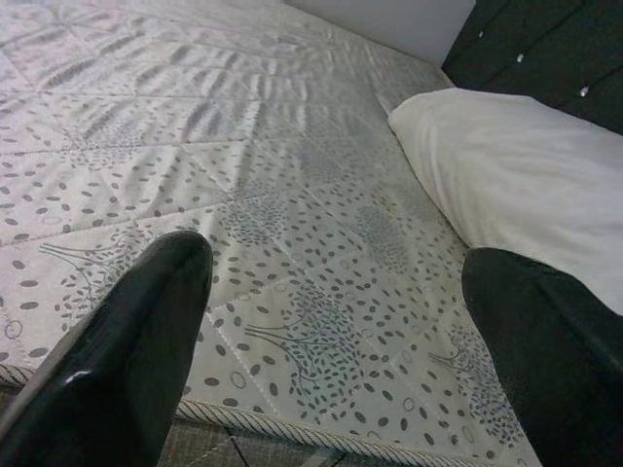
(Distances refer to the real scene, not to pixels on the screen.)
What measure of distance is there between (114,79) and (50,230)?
0.879 ft

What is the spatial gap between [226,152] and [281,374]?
0.265 m

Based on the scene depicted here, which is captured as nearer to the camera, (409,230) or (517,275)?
(517,275)

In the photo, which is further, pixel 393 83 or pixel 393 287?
pixel 393 83

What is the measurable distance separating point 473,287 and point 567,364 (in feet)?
0.111

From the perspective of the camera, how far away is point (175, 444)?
0.216 metres

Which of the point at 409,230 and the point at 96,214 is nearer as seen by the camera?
the point at 96,214

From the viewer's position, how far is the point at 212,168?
0.401 m

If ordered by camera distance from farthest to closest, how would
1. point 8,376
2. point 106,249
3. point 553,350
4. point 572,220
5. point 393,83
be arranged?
point 393,83 > point 572,220 > point 106,249 > point 8,376 > point 553,350

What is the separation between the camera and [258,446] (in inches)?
8.90

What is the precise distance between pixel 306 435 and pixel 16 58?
18.64 inches

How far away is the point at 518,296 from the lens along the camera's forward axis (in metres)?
0.078

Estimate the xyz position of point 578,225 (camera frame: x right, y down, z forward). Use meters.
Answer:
(0.227, -0.008, 0.341)

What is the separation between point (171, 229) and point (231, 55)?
0.470 metres

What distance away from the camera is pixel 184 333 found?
0.275 feet

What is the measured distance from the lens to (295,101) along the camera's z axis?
24.99 inches

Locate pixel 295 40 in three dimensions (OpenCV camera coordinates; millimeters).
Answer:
(-49, -457, 927)

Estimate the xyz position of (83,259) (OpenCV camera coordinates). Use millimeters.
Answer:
(-157, 17, 264)

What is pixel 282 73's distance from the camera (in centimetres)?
71.6

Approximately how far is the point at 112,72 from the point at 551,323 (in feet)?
1.769

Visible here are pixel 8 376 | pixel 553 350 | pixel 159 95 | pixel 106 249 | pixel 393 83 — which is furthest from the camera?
pixel 393 83

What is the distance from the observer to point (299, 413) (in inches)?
9.54

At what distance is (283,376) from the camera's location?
25.6cm
